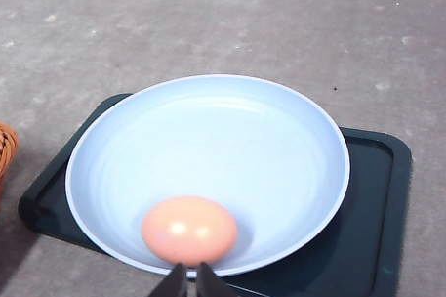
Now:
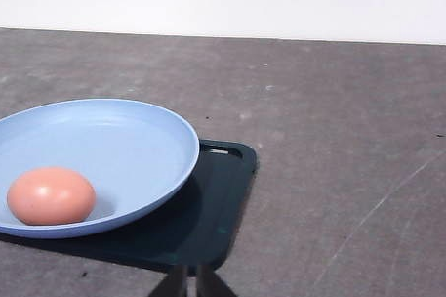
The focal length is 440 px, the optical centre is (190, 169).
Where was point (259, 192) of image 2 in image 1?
[419, 207]
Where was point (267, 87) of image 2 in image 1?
[404, 39]
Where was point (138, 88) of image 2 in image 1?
[244, 43]
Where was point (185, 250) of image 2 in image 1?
[345, 294]
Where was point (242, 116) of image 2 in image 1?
[379, 87]
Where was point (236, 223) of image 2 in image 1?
[400, 256]
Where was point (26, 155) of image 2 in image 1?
[141, 150]
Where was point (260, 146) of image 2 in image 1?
[408, 133]
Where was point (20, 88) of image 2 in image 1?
[113, 45]
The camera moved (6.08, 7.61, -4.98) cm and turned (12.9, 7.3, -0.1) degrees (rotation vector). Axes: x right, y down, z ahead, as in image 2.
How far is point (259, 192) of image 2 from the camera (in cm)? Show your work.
Match in image 1: (419, 207)
Lens distortion: small
Corrected for the turn = (419, 207) rotated by (-12.9, -7.3, 0.1) degrees = (360, 306)
Shift in y = 306 − 192 = 114 px
Pixels from centre = 306 − 169 = 137 px
Depth = (focal length × move down − pixels from centre × move ahead) / shift = (440 × 7.61 − 137 × (-4.98)) / 114 = (3348.4 − (-682.26)) / 114 = 4030.66 / 114 = 35.4 cm
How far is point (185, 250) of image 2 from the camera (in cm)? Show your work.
Match in image 1: (345, 294)
Lens distortion: small
Corrected for the turn = (345, 294) rotated by (-12.9, -7.3, 0.1) degrees = (295, 403)
Shift in y = 403 − 250 = 153 px
Pixels from centre = 403 − 169 = 234 px
Depth = (focal length × move down − pixels from centre × move ahead) / shift = (440 × 7.61 − 234 × (-4.98)) / 153 = (3348.4 − (-1165.32)) / 153 = 4513.72 / 153 = 29.5 cm
